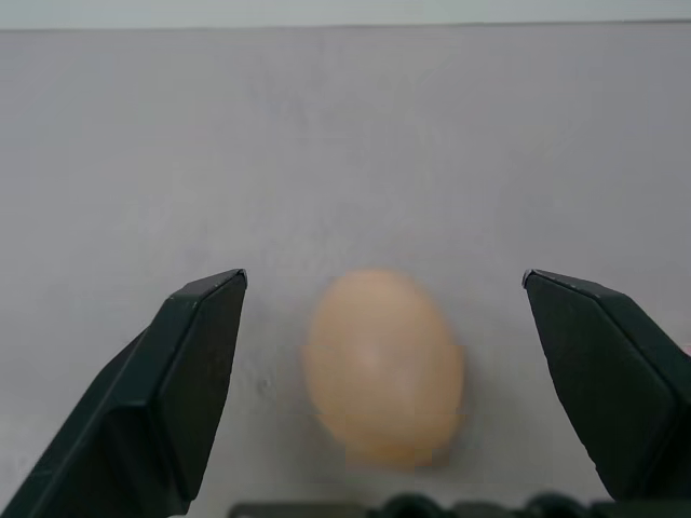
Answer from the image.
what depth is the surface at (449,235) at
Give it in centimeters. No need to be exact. 16
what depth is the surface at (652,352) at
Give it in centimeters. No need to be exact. 6
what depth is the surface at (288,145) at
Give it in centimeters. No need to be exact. 18
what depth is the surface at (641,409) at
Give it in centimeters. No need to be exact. 6
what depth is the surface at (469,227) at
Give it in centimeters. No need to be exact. 16
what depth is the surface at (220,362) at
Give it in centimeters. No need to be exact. 8
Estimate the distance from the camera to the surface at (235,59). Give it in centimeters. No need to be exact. 20
